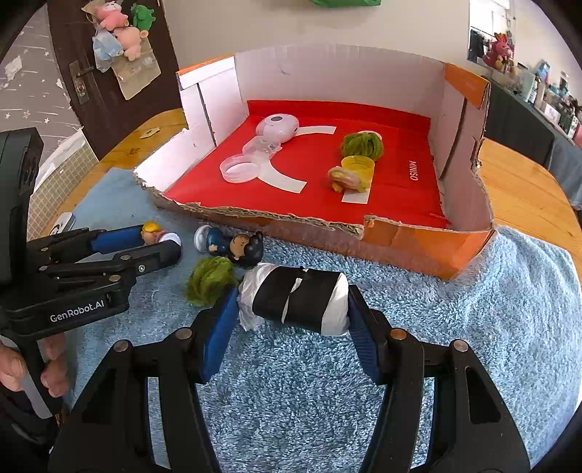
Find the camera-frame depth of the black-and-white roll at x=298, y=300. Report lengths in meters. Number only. 0.104
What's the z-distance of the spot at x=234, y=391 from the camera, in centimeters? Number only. 10.1
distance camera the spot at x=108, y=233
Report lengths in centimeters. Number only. 14.6
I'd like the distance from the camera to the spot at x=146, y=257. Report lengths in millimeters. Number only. 126
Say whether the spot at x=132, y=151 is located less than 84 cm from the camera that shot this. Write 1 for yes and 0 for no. 1
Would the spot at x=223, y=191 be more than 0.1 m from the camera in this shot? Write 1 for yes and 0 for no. 1
